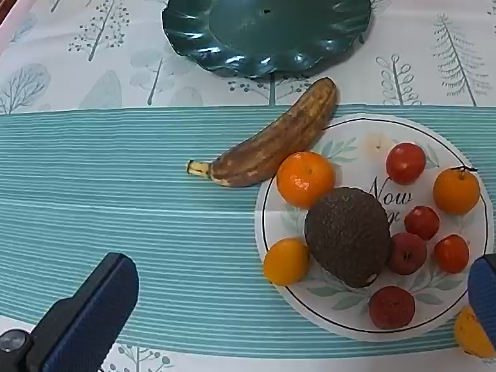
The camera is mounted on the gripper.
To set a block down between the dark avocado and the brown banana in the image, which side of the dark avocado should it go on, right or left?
Left
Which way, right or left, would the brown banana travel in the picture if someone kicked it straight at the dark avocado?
Right
